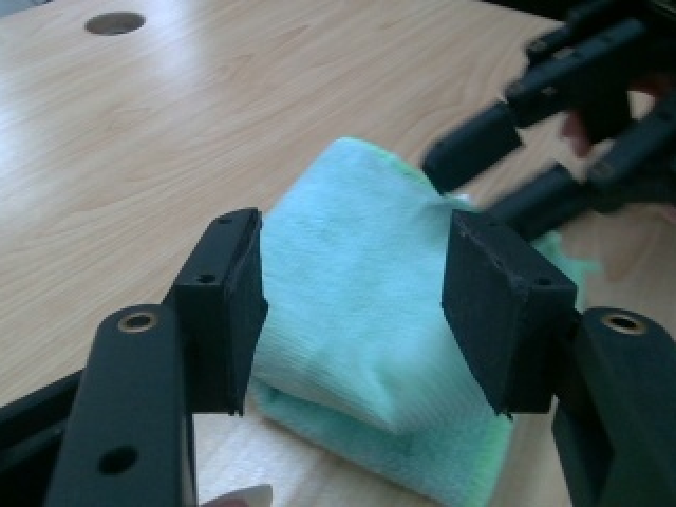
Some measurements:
Q1. Given 35 centimetres, is the cloth seen at (x=374, y=307) nearer the camera than that? (Y/N)
A1. Y.

Q2. I want to know how far the spot at pixel (x=668, y=47) is from the camera. Tell me briefly.
A2. Estimated at 16.5 centimetres.

Q3. What's the camera's distance to the spot at pixel (x=347, y=275)? Tell me briefly.
A3. Estimated at 17.4 centimetres.

